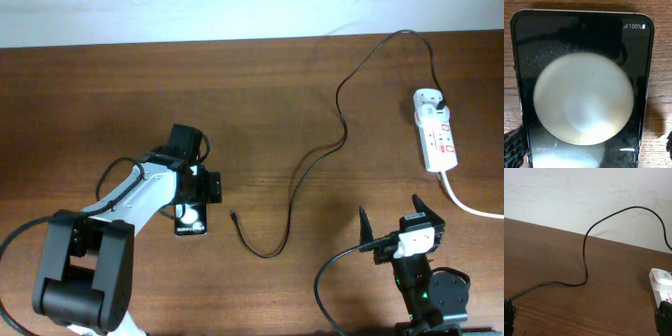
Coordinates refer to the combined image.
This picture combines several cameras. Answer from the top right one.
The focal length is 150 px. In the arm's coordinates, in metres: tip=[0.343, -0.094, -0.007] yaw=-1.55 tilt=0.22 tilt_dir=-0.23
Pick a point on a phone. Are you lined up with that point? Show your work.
Phone: pixel (583, 93)
Spot straight below the gripper: (599, 137)
Error right in the picture ≈ -0.009 m
Error up in the picture ≈ 0.030 m
Picture right, in the arm's axes = (cos(yaw), sin(yaw)) = (cos(-1.55), sin(-1.55)) = (0.021, -1.000)
Picture up, in the arm's axes = (-sin(yaw), cos(yaw)) = (1.000, 0.021)
Move = error right × picture right + error up × picture up = -0.009 × (0.021, -1.000) + 0.030 × (1.000, 0.021) = (0.030, 0.010) m
Target = tip + move = (0.343, -0.094) + (0.030, 0.010) = (0.373, -0.084) m
Length of the move = √(0.030² + 0.010²) = 0.032 m
Lined up (within 0.02 m)? 0.032 ≥ 0.02, so no
